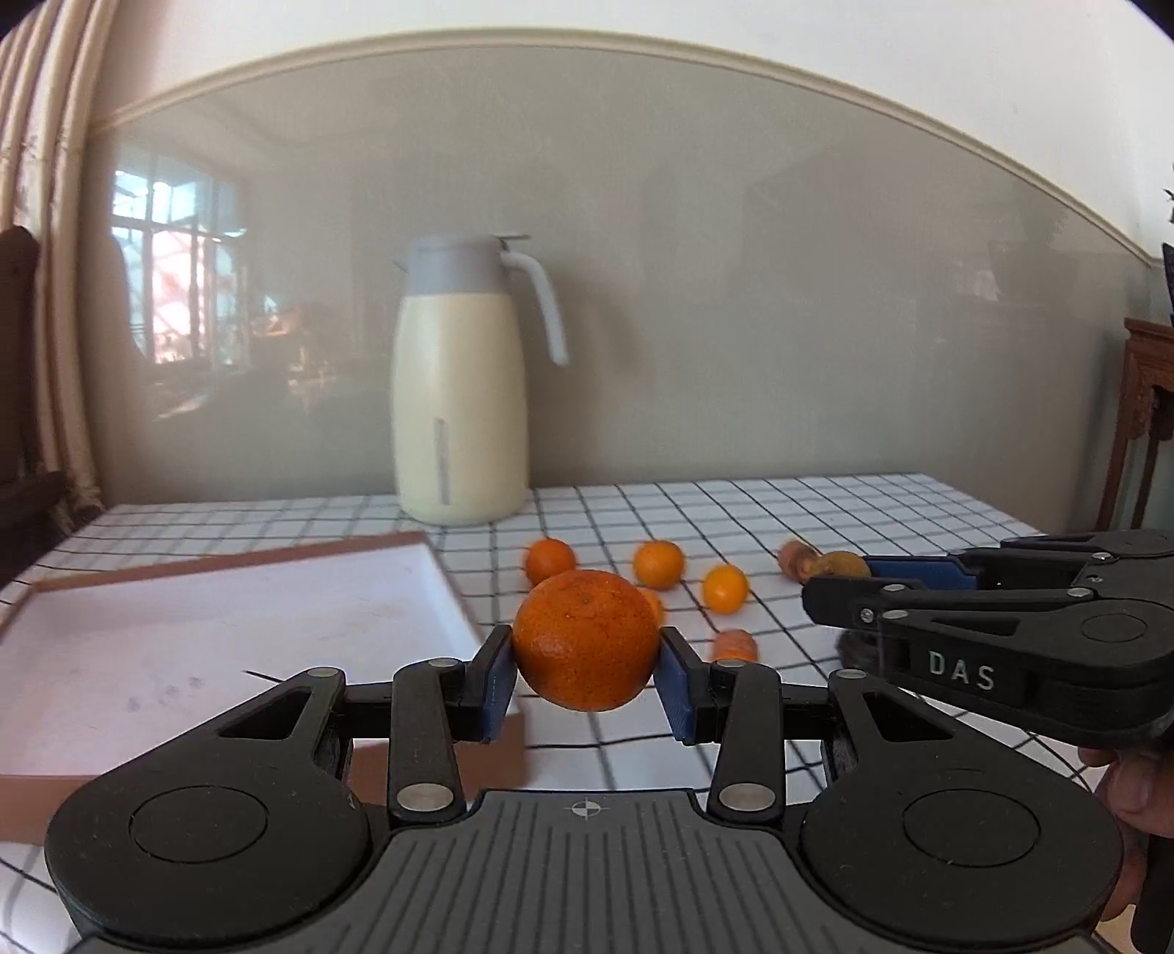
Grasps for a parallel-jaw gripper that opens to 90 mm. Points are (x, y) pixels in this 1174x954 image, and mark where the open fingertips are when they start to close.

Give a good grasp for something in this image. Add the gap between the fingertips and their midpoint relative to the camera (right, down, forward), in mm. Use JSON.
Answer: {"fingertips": [[685, 591], [762, 607]], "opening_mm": 57, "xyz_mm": [96, 65, 375]}

